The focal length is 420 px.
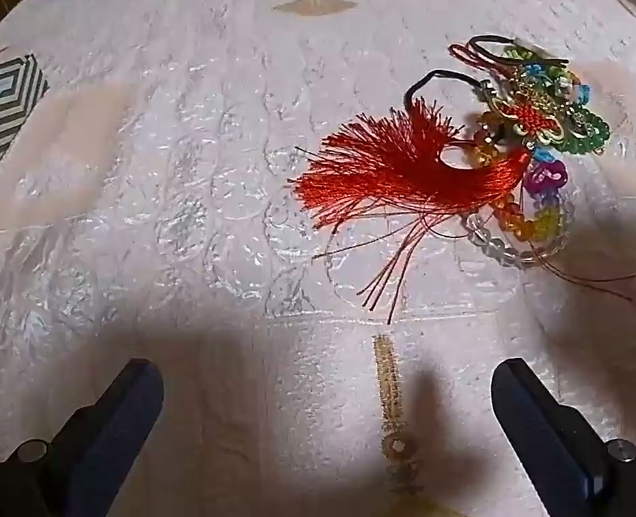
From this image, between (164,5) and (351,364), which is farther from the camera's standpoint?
(164,5)

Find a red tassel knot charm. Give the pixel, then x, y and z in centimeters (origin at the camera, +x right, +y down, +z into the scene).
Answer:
(396, 167), at (3.9, -4.5, 20.6)

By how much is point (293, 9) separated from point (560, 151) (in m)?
0.246

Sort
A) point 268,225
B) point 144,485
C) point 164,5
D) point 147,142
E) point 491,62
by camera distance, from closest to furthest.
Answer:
point 144,485, point 268,225, point 147,142, point 491,62, point 164,5

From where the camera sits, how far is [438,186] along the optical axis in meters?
0.191

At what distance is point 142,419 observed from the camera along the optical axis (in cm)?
9.4

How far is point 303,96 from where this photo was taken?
0.799ft

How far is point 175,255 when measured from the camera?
187 millimetres

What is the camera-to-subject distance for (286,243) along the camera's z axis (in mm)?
187

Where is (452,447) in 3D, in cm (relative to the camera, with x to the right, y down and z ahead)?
(4.8, 6.8, 13.6)

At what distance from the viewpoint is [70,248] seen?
0.631ft

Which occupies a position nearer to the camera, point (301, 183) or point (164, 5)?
point (301, 183)

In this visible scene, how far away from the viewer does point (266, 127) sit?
230mm

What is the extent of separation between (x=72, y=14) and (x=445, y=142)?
0.464 m

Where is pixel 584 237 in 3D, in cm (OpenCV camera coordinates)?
(13.1, -0.9, 17.8)

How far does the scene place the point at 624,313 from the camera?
155 millimetres

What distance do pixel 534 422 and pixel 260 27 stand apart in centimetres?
32.6

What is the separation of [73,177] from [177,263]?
105 millimetres
